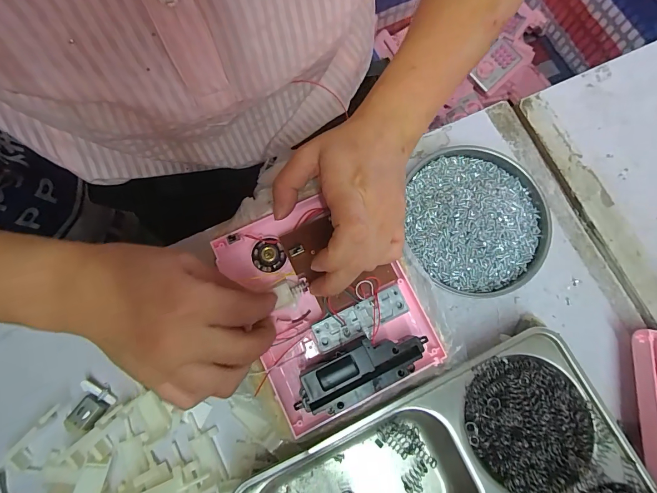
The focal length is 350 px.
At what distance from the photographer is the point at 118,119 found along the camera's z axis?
22.8 centimetres

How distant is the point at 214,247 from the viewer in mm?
276

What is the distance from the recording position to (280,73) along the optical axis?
24.9 cm

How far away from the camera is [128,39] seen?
19.4 cm

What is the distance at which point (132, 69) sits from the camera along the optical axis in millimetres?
201

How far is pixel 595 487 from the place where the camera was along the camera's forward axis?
0.25 meters

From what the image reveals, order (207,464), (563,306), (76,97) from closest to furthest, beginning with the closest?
(76,97) < (207,464) < (563,306)

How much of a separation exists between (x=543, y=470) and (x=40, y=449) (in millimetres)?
391

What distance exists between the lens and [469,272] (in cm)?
30.4

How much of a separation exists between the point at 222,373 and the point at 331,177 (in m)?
0.14

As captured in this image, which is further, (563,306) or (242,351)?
(563,306)

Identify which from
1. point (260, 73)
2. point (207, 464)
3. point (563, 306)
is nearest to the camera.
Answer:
point (260, 73)

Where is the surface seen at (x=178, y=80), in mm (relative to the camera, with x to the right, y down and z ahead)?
(-94, -104, 218)

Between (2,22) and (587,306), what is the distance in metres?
0.45

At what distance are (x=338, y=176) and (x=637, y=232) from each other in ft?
1.00

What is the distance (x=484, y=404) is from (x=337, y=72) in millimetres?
322

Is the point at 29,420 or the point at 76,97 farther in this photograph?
the point at 29,420

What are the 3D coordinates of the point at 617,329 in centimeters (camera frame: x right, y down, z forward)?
(26.4, 7.6, 31.7)

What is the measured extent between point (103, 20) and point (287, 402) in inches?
10.55

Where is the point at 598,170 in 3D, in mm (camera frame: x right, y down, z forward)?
(264, -74, 340)

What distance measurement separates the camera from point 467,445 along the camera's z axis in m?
0.26

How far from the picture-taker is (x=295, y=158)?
0.26 metres

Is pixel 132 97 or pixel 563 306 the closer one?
pixel 132 97
